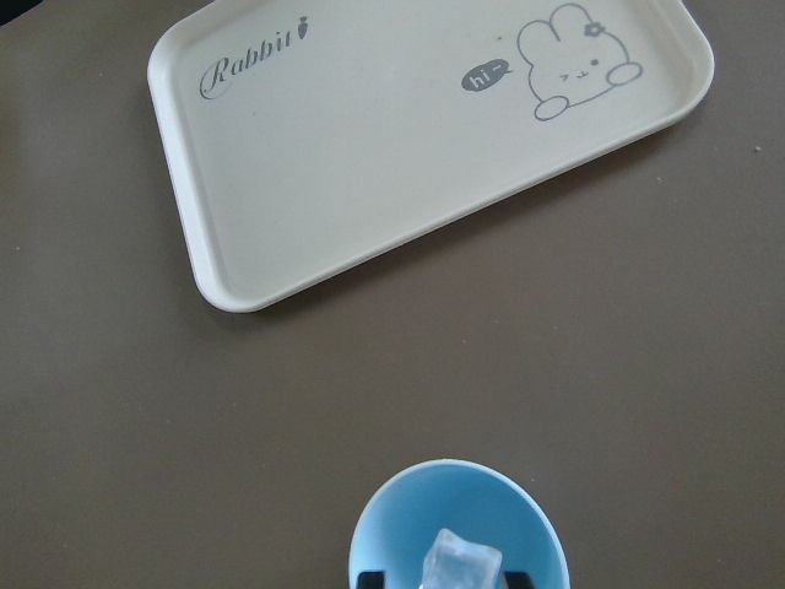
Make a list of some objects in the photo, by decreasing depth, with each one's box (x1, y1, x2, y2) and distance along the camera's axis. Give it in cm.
white rabbit tray: [148, 0, 714, 312], 35.4 cm
blue bowl: [350, 459, 569, 589], 22.9 cm

